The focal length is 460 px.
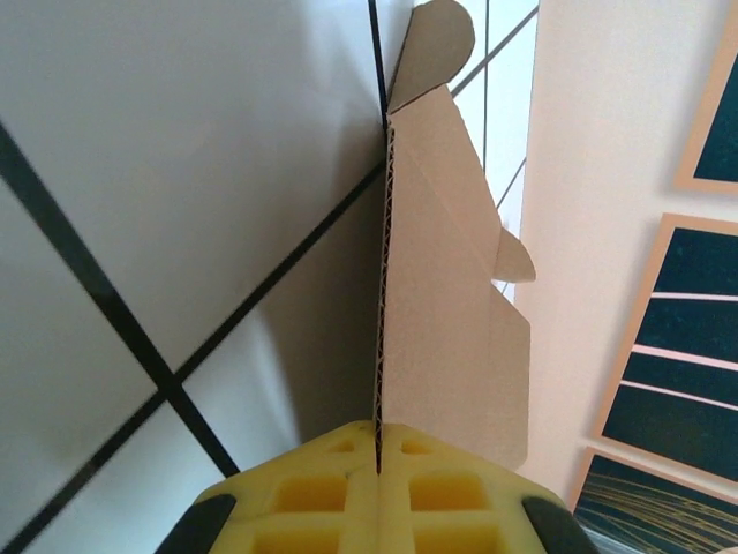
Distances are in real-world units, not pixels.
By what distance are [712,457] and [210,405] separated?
23.09 inches

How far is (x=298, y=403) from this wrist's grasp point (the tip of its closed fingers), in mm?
49

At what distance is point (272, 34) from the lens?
3.75 inches

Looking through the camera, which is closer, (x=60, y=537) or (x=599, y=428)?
(x=60, y=537)

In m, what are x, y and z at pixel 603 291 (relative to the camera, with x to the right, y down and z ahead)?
(0.219, 0.011, 0.420)

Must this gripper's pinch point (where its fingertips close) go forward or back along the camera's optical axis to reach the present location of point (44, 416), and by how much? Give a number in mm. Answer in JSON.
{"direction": "back", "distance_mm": 22}

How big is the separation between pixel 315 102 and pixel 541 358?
0.469 metres

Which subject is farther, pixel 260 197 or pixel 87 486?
pixel 260 197

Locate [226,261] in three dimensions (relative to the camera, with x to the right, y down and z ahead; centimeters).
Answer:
(-3.0, -0.4, 9.9)

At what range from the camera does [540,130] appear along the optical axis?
0.352m

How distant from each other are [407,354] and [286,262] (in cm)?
5.4

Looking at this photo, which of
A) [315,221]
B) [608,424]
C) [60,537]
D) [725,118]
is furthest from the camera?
[608,424]

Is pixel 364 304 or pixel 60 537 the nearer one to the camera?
pixel 60 537

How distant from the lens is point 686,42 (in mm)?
280

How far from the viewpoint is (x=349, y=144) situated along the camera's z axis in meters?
0.130

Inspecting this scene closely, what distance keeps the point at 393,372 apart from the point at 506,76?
19.3cm

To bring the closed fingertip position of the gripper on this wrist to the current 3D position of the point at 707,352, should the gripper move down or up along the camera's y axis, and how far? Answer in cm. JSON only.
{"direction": "down", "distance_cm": 3.2}

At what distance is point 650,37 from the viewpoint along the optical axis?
11.30 inches

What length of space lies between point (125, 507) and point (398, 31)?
5.63 inches

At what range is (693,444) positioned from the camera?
490 mm

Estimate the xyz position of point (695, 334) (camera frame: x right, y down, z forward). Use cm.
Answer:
(29.5, 4.9, 40.5)

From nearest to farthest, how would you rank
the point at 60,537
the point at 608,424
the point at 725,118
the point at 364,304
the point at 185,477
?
1. the point at 60,537
2. the point at 185,477
3. the point at 364,304
4. the point at 725,118
5. the point at 608,424

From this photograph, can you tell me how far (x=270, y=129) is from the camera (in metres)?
0.101

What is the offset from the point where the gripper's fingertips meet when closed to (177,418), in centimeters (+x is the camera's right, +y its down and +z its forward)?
(-4.2, -0.5, 0.2)

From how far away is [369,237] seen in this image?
0.504ft

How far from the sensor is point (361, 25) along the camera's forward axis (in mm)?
122

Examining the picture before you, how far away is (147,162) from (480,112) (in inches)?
7.31
